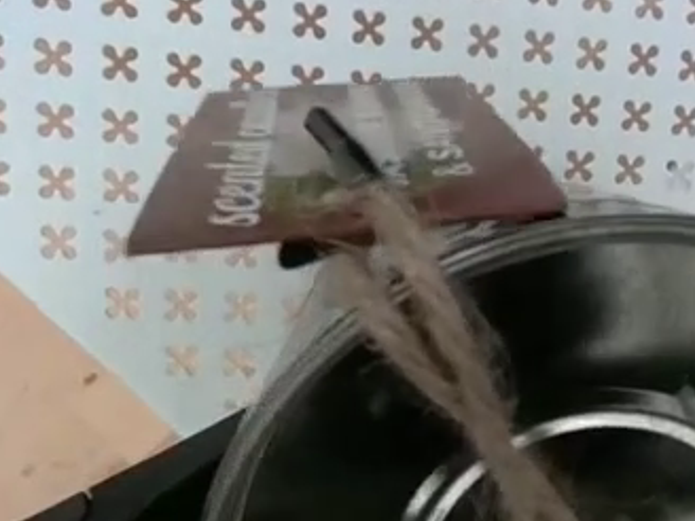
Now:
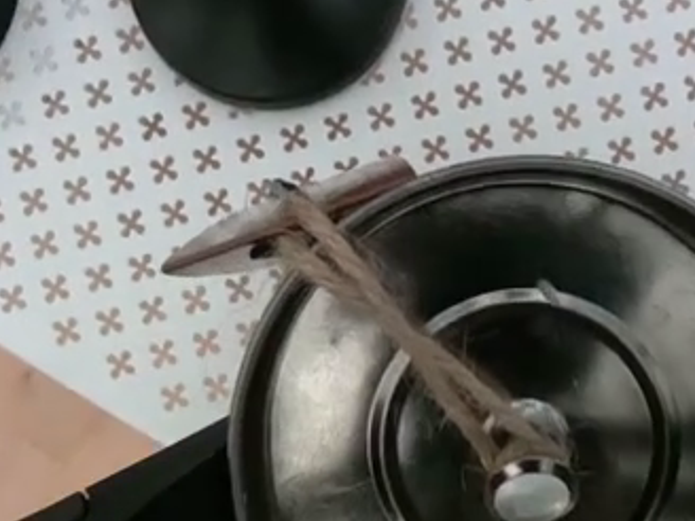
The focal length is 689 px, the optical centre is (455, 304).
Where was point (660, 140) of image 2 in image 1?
[687, 64]
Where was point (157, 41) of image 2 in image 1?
out of view
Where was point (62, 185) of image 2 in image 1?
out of view
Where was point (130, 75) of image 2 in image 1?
out of view
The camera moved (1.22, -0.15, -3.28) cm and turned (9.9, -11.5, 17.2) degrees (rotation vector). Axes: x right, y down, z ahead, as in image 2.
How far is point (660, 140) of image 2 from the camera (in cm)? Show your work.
In image 1: (687, 64)
Lens distortion: small
Corrected for the turn = (687, 64) rotated by (-9.9, 11.5, -17.2) degrees = (765, 97)
Shift in x = 765 - 660 = 105 px
Pixels from centre = 765 - 455 = 310 px
Depth = (focal length × move right - pixels from centre × move ahead) / shift = (689 × 1.22 - 310 × (-3.28)) / 105 = (840.58 - (-1016.8)) / 105 = 1857.38 / 105 = 17.7 cm
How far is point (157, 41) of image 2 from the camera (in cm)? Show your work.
In image 1: out of view, so can't triangulate
Depth ≈ 16.7 cm
